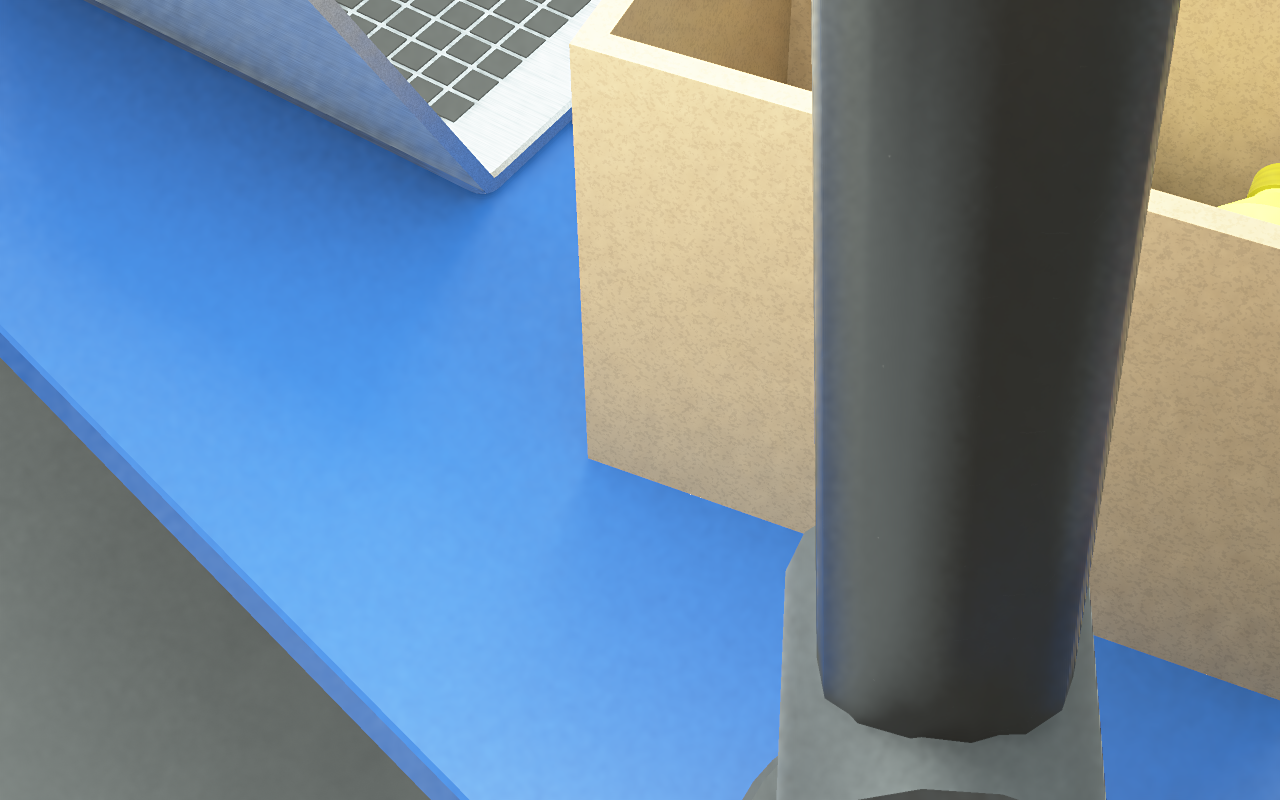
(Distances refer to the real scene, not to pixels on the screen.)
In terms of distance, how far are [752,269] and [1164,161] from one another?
0.229m

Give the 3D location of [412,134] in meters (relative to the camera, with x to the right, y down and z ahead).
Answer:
(-0.101, -0.118, 0.925)

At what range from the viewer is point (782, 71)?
36.12 inches

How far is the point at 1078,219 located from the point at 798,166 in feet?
0.893

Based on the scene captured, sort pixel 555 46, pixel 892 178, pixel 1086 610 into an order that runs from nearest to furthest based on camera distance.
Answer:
pixel 892 178, pixel 1086 610, pixel 555 46

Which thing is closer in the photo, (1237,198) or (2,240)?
(1237,198)

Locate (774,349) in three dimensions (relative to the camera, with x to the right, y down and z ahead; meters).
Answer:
(0.050, -0.019, 0.765)

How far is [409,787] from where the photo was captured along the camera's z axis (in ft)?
5.840

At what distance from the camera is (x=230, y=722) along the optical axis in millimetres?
1825

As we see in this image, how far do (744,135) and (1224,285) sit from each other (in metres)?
0.163

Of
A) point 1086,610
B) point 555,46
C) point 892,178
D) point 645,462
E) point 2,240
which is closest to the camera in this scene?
point 892,178

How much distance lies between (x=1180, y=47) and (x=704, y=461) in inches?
9.89

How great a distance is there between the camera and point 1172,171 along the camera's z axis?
34.37 inches

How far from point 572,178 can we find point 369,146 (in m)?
0.100

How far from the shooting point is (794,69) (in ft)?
3.027

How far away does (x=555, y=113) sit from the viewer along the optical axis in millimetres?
988

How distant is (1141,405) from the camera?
2.311ft

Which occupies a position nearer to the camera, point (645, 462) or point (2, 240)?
point (645, 462)

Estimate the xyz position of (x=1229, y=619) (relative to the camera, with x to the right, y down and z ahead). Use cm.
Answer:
(21.7, 8.1, 76.4)

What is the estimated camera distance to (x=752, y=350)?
2.529 ft

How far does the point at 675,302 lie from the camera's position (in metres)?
0.770

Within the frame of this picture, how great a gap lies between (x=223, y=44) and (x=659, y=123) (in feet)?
1.120
